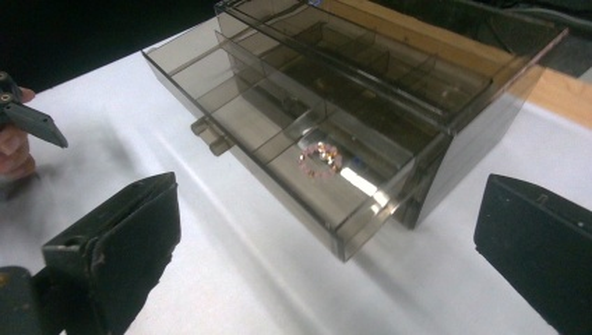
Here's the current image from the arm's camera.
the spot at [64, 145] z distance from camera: 0.234 m.
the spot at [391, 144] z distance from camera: 0.170 m.
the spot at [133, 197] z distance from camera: 0.071 m.
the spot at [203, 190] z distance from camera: 0.274 m.
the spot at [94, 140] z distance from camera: 0.333 m.
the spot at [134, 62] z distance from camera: 0.426 m.
